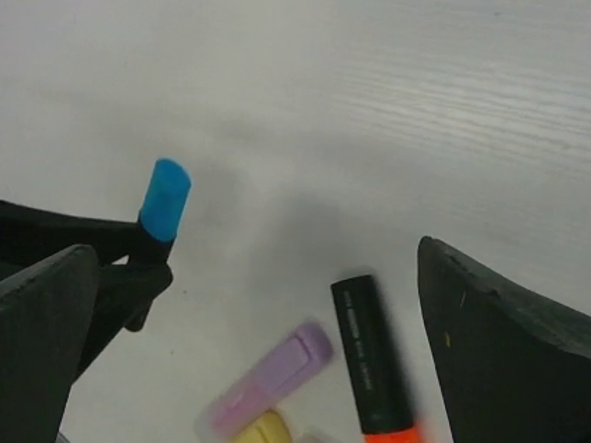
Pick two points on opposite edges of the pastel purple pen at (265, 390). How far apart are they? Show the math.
True span: about 2.2 cm
Edge pixels: (250, 372), (276, 403)
Apparent span = sqrt((276 - 250)^2 + (403 - 372)^2) = 40 px
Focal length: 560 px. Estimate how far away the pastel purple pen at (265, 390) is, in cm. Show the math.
Depth = focal length * true span / apparent span = 560 * 2.2 / 40 = 30.8 cm
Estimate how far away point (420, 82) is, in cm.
26.1
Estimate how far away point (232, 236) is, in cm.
34.4
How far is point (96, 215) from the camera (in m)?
0.446
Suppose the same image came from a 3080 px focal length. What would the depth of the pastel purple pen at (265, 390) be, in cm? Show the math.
Depth = focal length * true span / apparent span = 3080 * 2.2 / 40 = 169.4 cm
